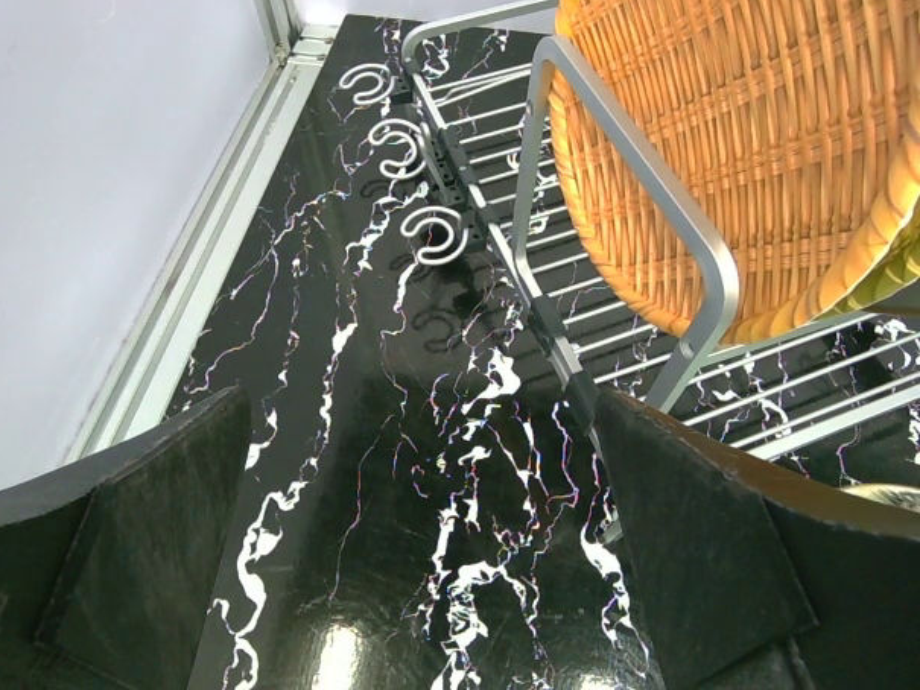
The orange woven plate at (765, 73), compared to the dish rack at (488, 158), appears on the right side in the image.
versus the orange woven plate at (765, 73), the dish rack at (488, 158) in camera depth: farther
